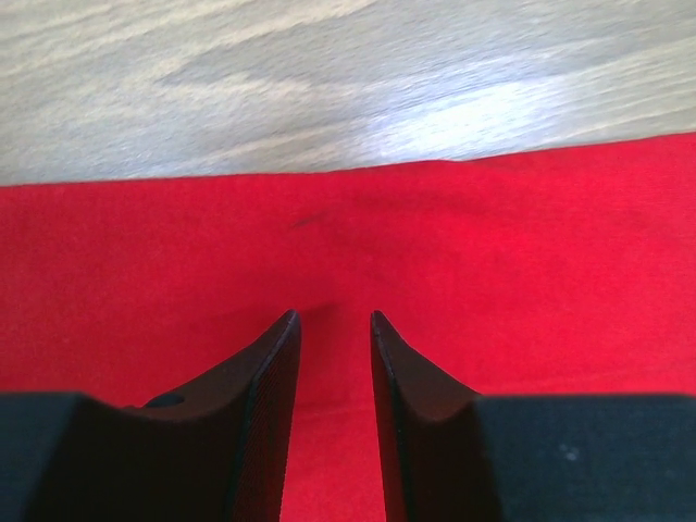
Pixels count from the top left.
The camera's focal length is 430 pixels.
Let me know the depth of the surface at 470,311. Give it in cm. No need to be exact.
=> 18 centimetres
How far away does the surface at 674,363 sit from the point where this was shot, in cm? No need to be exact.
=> 21 centimetres
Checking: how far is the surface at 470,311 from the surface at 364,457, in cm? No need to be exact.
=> 8 centimetres
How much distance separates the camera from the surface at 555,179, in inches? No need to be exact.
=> 7 inches
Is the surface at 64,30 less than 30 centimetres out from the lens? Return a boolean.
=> true
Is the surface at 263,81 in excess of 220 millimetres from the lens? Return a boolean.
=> false
